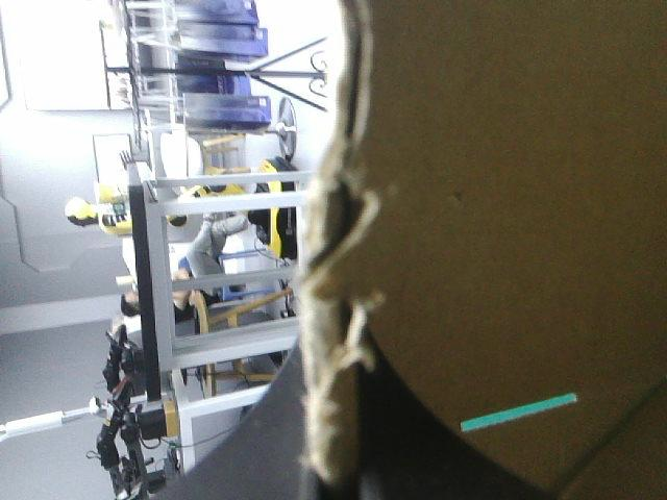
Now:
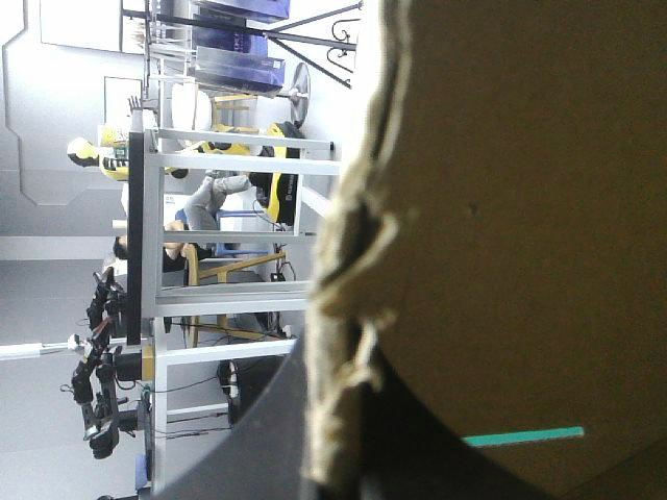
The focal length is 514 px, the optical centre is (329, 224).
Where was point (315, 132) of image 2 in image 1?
[306, 164]
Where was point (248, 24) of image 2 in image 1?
[227, 66]
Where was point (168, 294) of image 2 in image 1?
[182, 344]
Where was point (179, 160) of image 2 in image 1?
[177, 208]
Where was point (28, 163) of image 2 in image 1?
[26, 231]
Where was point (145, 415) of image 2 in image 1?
[174, 473]
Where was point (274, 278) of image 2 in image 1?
[284, 315]
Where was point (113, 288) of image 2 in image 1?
[126, 346]
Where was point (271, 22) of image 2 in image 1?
[251, 61]
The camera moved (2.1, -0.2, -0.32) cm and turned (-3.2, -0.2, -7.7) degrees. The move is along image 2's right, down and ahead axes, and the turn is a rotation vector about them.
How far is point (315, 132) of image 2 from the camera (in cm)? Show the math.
Match in image 1: (306, 164)
Lens distortion: small
With the camera's turn undone = (306, 164) rotated by (3.2, 0.2, 7.7) degrees = (318, 132)
Parallax in x = 318 - 315 = 3 px, too small to triangulate
Depth: about 302.6 cm
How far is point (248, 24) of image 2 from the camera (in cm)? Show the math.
Match in image 1: (227, 66)
Lens distortion: small
With the camera's turn undone = (227, 66) rotated by (3.2, 0.2, 7.7) degrees = (251, 22)
Parallax in x = 251 - 248 = 3 px, too small to triangulate
Depth: about 213.3 cm
